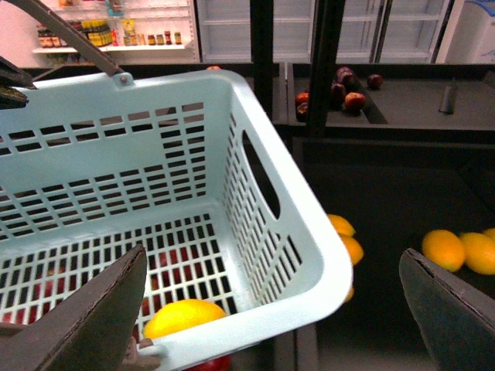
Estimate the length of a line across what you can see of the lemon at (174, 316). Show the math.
Real size ≈ 6.9 cm
Edge pixels: (145, 326), (216, 304)
Size in pixels = sqrt((216 - 145)^2 + (326 - 304)^2) = 74 px
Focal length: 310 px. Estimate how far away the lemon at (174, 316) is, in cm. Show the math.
Distance from the camera = focal length * real size / size in pixels = 310 * 6.9 / 74 = 28.9 cm
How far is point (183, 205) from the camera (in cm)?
43.2
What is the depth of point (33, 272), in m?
0.371
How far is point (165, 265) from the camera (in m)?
0.381
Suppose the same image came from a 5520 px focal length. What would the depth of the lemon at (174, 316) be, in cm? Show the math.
Distance from the camera = focal length * real size / size in pixels = 5520 * 6.9 / 74 = 514.7 cm
